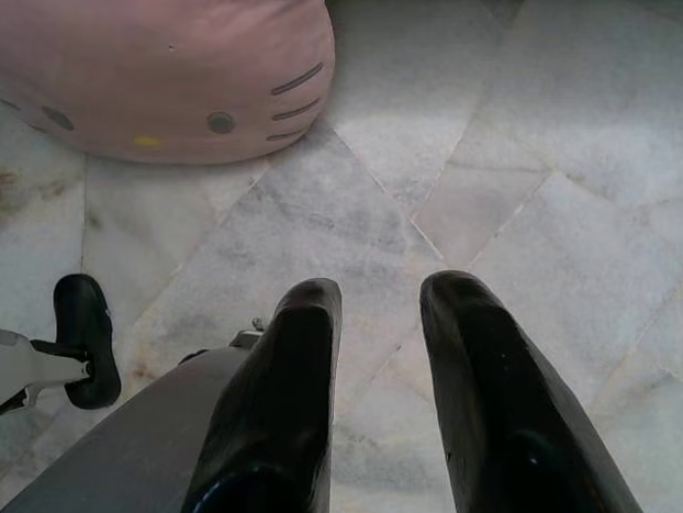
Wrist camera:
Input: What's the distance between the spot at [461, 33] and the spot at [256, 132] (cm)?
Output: 34.6 cm
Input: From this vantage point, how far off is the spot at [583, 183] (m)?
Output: 0.637 m
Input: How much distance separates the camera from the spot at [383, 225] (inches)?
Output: 25.1 in
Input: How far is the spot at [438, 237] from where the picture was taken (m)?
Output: 0.636 m
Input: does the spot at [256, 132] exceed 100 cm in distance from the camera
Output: No
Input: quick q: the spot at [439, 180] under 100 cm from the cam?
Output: Yes
